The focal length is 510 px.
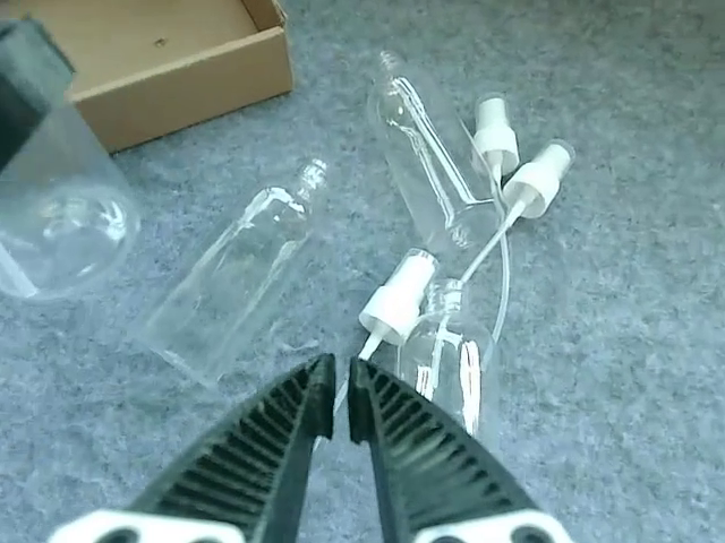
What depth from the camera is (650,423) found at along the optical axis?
0.22 metres

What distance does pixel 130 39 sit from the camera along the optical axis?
30.3 cm

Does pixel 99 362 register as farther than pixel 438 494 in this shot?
Yes

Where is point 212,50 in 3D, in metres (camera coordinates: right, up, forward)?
(-0.078, 0.107, 0.246)

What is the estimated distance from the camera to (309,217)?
25.6cm

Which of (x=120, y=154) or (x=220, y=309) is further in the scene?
(x=120, y=154)

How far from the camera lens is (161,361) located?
0.23 m

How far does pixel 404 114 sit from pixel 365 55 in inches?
1.93

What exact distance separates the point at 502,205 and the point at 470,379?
92 mm

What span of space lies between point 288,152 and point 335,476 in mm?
164

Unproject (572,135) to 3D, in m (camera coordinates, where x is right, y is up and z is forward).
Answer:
(0.108, 0.075, 0.280)

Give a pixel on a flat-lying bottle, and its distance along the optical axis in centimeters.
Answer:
(451,361), 22.6 centimeters

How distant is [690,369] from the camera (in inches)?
8.90

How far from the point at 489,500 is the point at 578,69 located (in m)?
0.29

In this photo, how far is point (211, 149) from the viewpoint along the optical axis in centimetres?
27.3

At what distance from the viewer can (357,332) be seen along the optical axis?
232mm

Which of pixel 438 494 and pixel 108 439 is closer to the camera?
pixel 438 494

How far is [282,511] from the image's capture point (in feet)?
0.29
